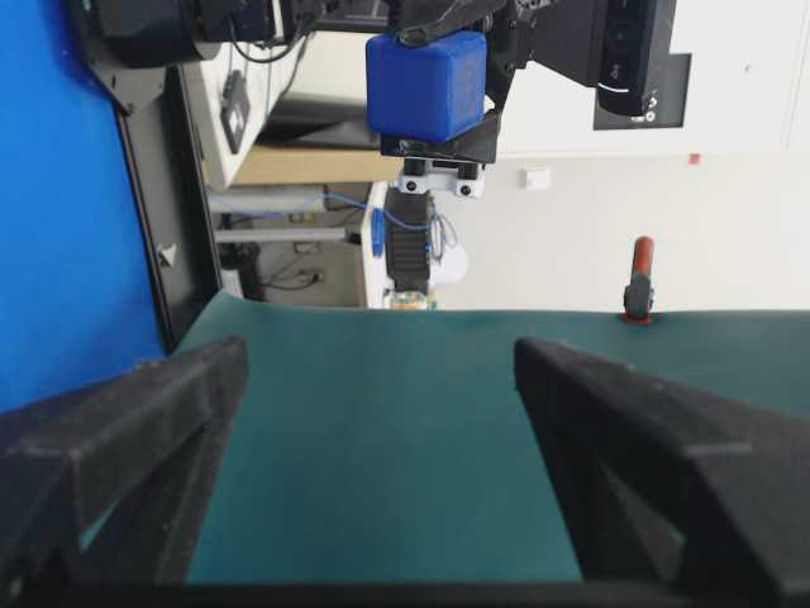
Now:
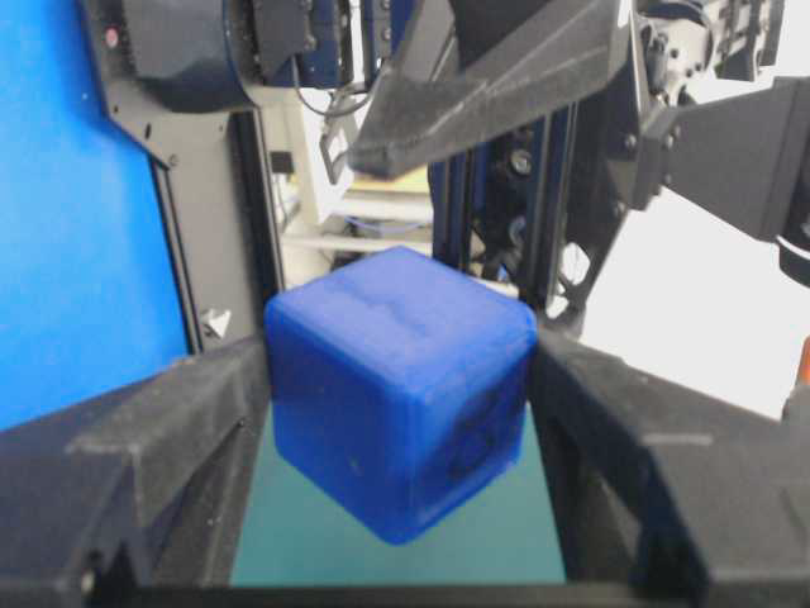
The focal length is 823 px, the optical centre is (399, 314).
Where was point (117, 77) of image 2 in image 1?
[90, 36]
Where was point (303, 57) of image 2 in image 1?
[236, 17]
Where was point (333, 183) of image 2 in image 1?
[233, 152]
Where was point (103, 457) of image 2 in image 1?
on the gripper
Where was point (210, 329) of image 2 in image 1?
[163, 259]
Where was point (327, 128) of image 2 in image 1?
[226, 103]
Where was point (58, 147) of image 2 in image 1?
[52, 91]
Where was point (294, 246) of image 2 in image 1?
hidden
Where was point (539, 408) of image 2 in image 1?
on the gripper
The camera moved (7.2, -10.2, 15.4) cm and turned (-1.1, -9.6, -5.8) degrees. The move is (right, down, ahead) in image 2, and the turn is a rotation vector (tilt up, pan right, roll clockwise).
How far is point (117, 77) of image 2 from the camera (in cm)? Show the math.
Same point in image 1: (90, 36)
Lens distortion: small
With the camera's turn undone = (90, 36) rotated by (1.1, 9.6, 5.8) degrees = (266, 9)
Parallax in x = 266 − 117 = 149 px
Pixels from centre = 266 − 399 = -133 px
Depth = (focal length × move right − pixels from centre × move ahead) / parallax = (823 × 7.2 − (-133) × 15.4) / 149 = (5925.6 − (-2048.2)) / 149 = 7973.8 / 149 = 53.5 cm
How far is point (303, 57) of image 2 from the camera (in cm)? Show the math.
Same point in image 1: (236, 17)
Lens distortion: small
With the camera's turn undone = (236, 17) rotated by (1.1, 9.6, 5.8) degrees = (406, -4)
Parallax in x = 406 − 303 = 103 px
Pixels from centre = 406 − 399 = 7 px
Depth = (focal length × move right − pixels from centre × move ahead) / parallax = (823 × 7.2 − 7 × 15.4) / 103 = (5925.6 − 107.8) / 103 = 5817.8 / 103 = 56.5 cm
